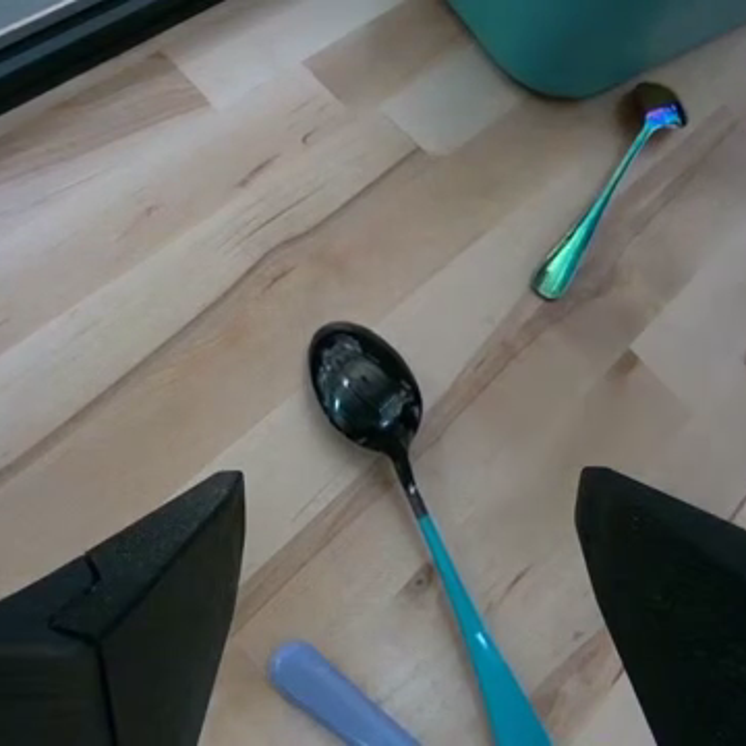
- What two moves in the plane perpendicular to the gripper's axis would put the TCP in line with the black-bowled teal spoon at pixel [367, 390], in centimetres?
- left: 0.4 centimetres; down: 4.3 centimetres
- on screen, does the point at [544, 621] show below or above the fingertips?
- below
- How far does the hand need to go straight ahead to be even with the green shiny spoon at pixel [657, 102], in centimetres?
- 30.9 centimetres
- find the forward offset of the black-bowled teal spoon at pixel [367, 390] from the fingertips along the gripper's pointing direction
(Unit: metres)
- 0.162 metres
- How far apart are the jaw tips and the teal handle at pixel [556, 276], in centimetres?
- 24.3 centimetres
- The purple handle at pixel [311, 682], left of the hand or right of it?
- left
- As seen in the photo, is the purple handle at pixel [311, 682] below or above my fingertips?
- below
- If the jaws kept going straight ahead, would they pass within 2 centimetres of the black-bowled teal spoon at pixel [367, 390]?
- nope
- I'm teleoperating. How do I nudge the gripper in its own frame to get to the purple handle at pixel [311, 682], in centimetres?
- left: 2.5 centimetres; down: 13.1 centimetres; forward: 9.4 centimetres
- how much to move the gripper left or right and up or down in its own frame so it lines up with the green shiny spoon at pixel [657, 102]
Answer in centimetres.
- right: 16.1 centimetres; up: 7.4 centimetres
